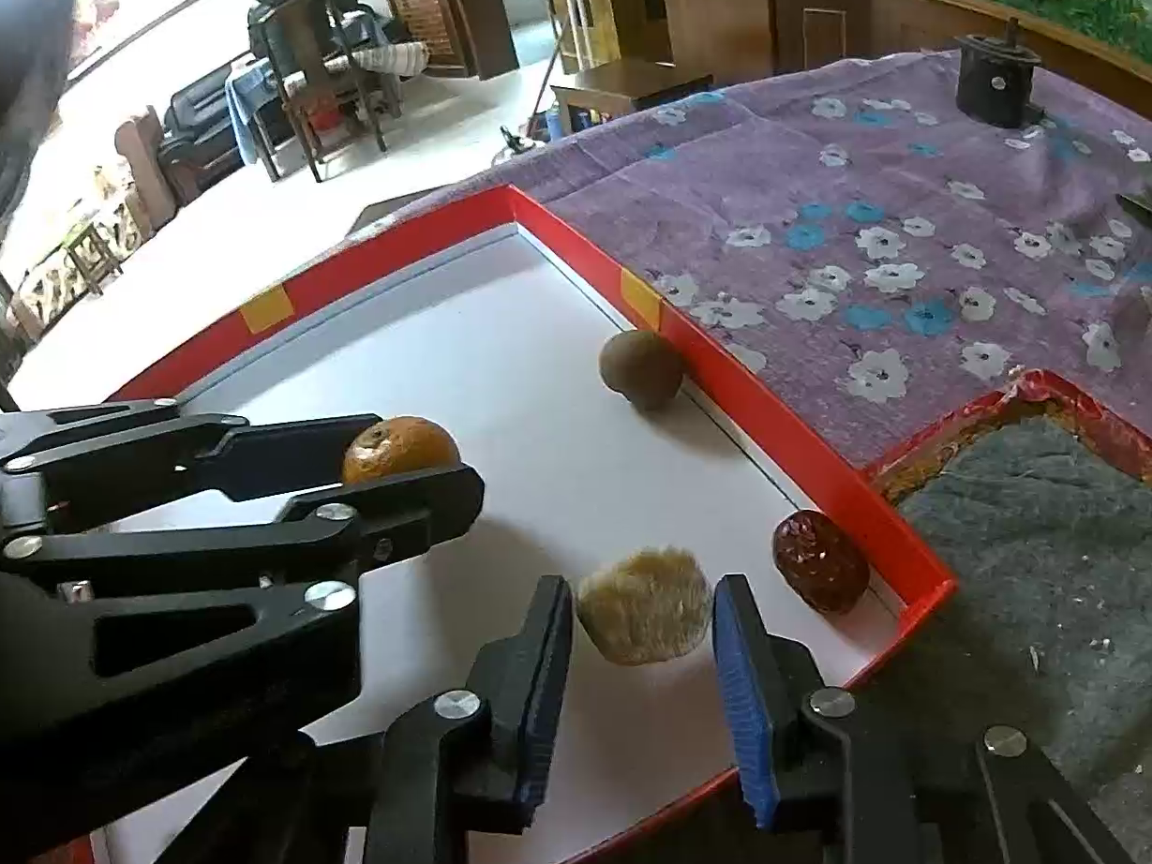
Input: To widen the gap between the round brown fruit located at (400, 444) and the wrinkled dark red date by nudging only the wrinkled dark red date, which side of the wrinkled dark red date do you touch, right or left, in the camera's view?
Output: Left
Input: If the wrinkled dark red date and the round brown fruit located at (400, 444) traded places, would the wrinkled dark red date end up to the right or left of the round brown fruit located at (400, 444)?
Output: Left
